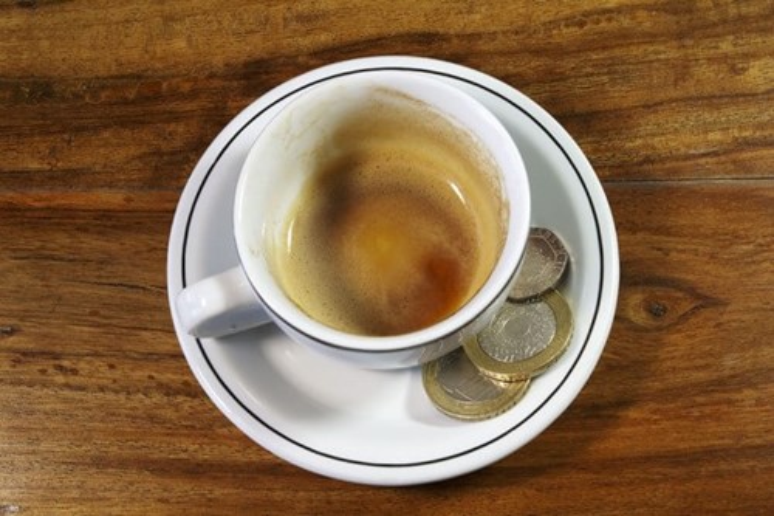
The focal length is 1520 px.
<question>Looking at this photo, what's the depth of the bi-metallic coin @ (468,388)?</question>
<answer>15.1 inches.</answer>
<question>How far is the white coffee cup @ (282,191) from where the picture was taken?</question>
<answer>15.7 inches.</answer>
<question>From the camera, how far is the coin @ (523,338)?</question>
<answer>15.1 inches.</answer>
<question>What's the depth of the white saucer @ (390,402) in this frame?</question>
<answer>15.2 inches.</answer>
<question>So how far away from us is the spot at pixel (691,332) in this picture?</question>
<answer>15.9 inches.</answer>
<question>Please tell me the depth of the spot at pixel (446,177) as seen from the camera.</question>
<answer>16.2 inches.</answer>
<question>What is the distance between the camera and the spot at pixel (398,326)?</question>
<answer>15.4 inches.</answer>
<question>Estimate the camera's range to the spot at pixel (649,414).</question>
<answer>15.6 inches.</answer>
